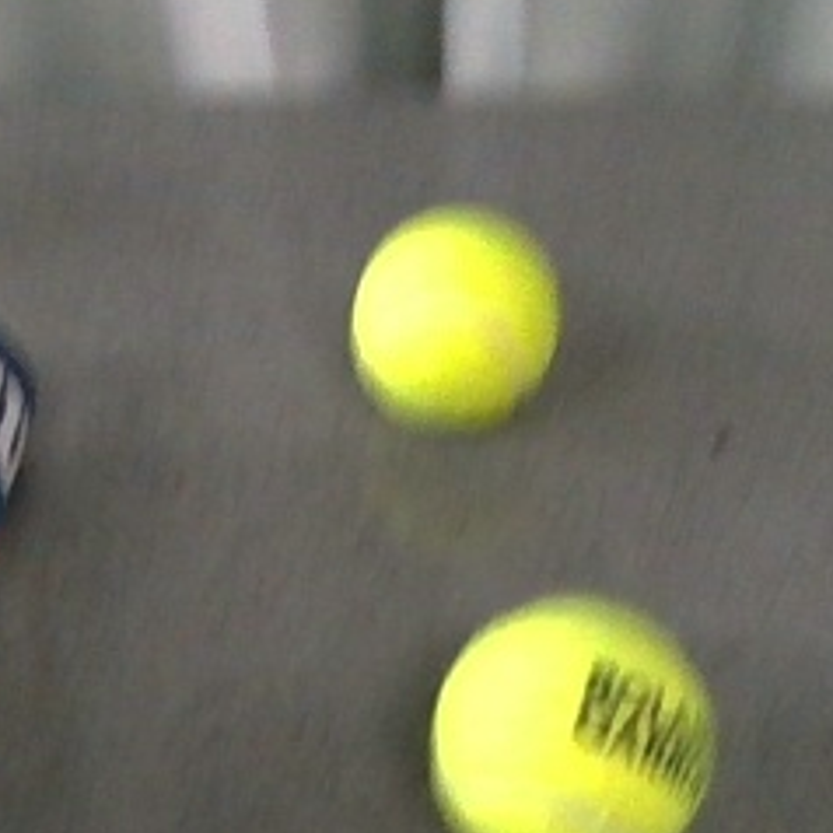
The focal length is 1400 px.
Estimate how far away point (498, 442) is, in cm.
46.9
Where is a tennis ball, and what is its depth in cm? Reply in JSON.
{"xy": [572, 712], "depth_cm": 32.3}
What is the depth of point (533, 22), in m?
0.60
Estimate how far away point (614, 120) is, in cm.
60.2
